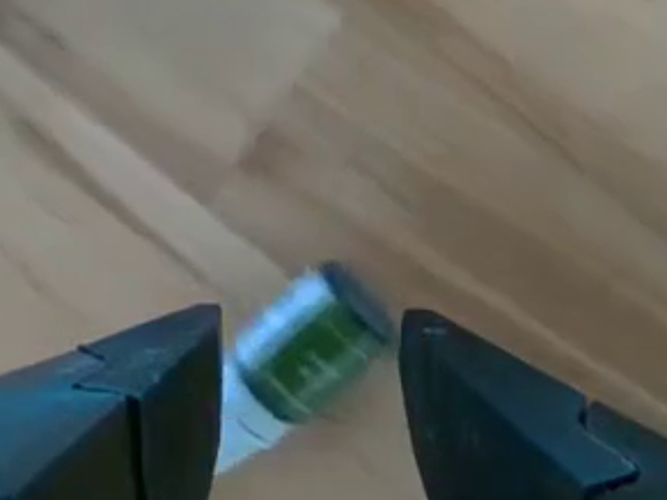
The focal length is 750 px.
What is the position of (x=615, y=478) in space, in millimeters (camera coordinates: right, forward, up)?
(22, 63, -18)

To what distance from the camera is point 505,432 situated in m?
0.07

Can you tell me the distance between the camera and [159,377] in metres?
0.07

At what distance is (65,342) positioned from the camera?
0.482ft

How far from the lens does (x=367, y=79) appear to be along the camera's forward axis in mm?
132

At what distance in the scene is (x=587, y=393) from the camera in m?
0.13

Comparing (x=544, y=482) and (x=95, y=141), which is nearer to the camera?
(x=544, y=482)

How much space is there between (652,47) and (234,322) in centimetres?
8.5

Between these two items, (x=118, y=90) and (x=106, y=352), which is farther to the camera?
(x=118, y=90)

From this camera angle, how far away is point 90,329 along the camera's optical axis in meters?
0.15

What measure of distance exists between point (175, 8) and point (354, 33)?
3.5cm

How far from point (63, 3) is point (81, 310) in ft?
0.20

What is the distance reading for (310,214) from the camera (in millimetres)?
136

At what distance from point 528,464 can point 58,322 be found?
0.347ft

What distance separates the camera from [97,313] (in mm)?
145

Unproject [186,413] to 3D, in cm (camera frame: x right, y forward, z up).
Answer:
(-1.6, 7.8, -1.7)

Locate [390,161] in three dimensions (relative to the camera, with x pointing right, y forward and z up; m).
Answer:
(0.010, 0.133, 0.016)

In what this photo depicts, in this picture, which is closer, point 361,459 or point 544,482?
point 544,482

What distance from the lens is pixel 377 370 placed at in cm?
13.6
